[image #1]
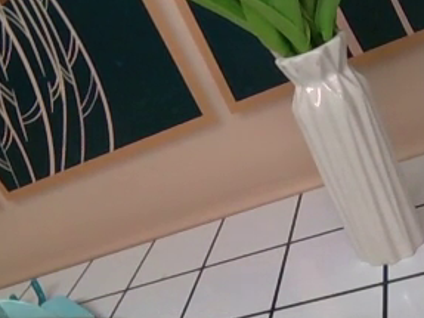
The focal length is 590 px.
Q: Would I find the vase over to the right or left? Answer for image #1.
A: right
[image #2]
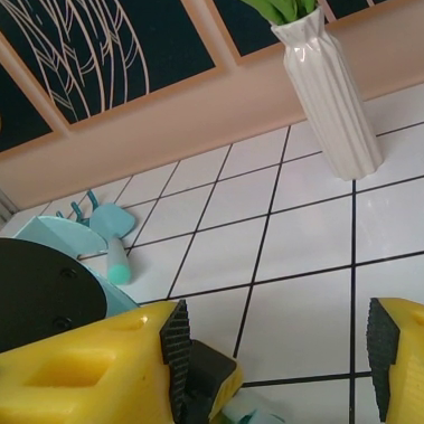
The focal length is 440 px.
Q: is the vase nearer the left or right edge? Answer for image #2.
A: right
